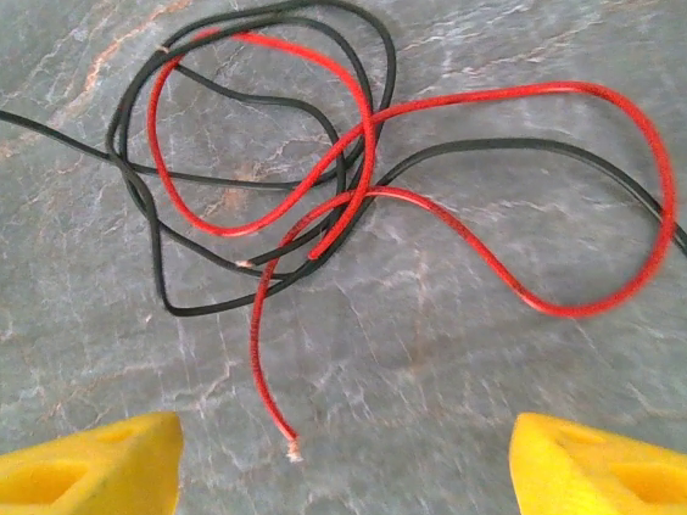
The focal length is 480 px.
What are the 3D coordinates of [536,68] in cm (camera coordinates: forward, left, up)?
(15.7, -6.4, 6.3)

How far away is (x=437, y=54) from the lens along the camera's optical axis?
0.560ft

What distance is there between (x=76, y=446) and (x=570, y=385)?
132mm

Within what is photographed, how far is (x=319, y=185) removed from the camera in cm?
18.5

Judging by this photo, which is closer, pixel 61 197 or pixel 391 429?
pixel 391 429

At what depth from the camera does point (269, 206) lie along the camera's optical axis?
19.3 centimetres

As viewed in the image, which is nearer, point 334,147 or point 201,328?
point 334,147

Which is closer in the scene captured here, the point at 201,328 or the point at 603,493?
the point at 603,493

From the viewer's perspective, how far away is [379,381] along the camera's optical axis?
0.169 m

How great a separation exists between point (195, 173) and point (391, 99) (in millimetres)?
92

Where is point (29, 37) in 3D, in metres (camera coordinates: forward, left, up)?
(0.264, 0.175, 0.123)

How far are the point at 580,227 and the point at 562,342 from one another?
37mm

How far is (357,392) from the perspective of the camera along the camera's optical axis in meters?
0.172

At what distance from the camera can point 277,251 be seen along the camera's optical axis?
0.601 feet

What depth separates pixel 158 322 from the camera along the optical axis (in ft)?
0.690

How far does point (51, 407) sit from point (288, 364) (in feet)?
0.443

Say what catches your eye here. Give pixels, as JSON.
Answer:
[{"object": "cables", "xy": [269, 151]}]

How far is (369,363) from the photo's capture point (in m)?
0.171
